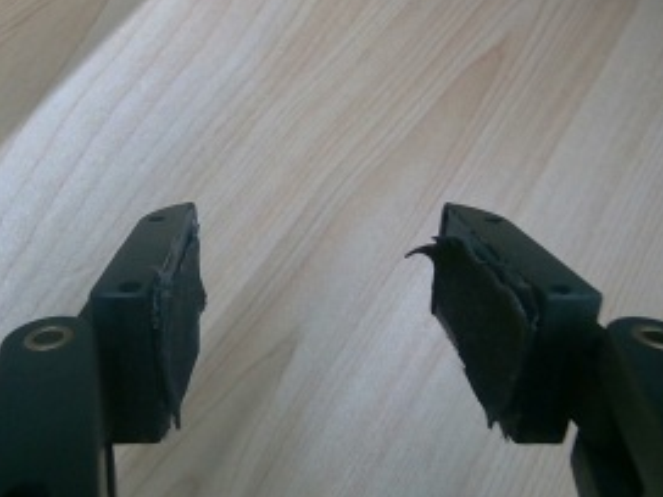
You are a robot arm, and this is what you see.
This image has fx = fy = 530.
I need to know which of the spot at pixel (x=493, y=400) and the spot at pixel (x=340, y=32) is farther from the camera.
Depth comparison of the spot at pixel (x=493, y=400) and the spot at pixel (x=340, y=32): the farther is the spot at pixel (x=340, y=32).
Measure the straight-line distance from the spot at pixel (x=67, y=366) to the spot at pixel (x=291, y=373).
From the spot at pixel (x=67, y=366) to the spot at pixel (x=291, y=373) it is 10 cm.
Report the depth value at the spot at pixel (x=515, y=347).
Along the camera's viewing axis, the spot at pixel (x=515, y=347) is 8 cm out.
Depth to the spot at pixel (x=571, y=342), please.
In this image, the depth of the spot at pixel (x=571, y=342) is roughly 8 cm.
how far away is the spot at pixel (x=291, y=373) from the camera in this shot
In camera coordinates, the spot at pixel (x=291, y=373) has a depth of 16 cm.
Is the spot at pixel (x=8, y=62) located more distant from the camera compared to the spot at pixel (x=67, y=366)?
Yes
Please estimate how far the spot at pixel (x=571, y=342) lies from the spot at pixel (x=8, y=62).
The spot at pixel (x=571, y=342) and the spot at pixel (x=8, y=62) are 18 cm apart.
